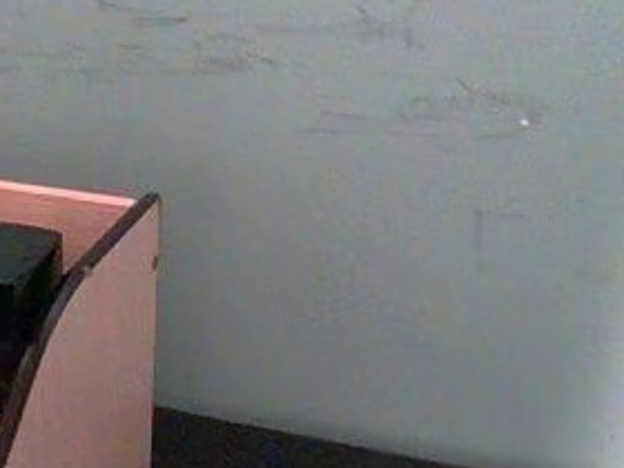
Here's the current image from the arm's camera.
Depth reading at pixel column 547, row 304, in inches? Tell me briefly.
About 15.4 in.
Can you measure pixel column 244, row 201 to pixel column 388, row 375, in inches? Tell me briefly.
roughly 4.1 in
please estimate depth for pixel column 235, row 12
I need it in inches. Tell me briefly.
The camera is 14.4 in from pixel column 235, row 12.
